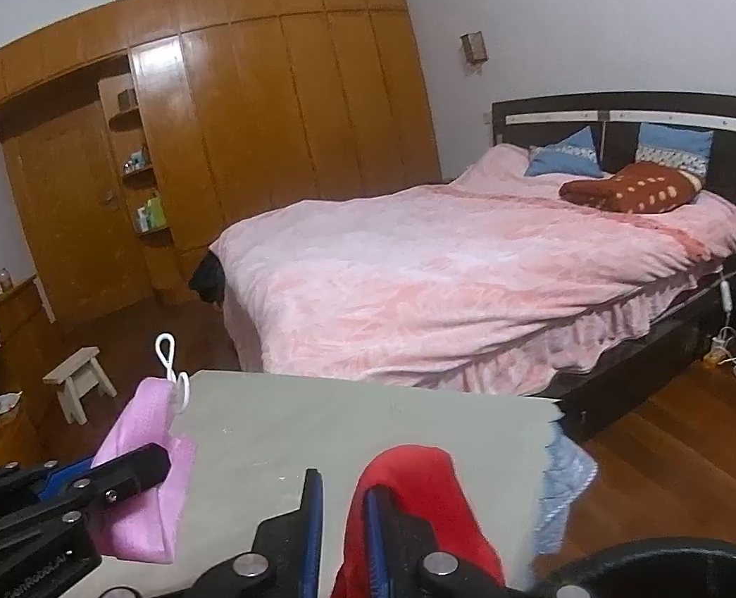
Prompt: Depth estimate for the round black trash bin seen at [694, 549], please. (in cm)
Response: 23 centimeters

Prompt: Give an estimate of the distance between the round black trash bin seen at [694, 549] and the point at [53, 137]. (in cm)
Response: 417 centimeters

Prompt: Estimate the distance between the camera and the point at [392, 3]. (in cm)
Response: 318 centimeters

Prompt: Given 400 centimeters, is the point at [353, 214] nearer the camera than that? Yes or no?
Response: yes

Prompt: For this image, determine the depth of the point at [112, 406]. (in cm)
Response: 173 centimeters

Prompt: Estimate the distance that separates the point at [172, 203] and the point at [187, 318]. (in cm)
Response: 88 centimeters

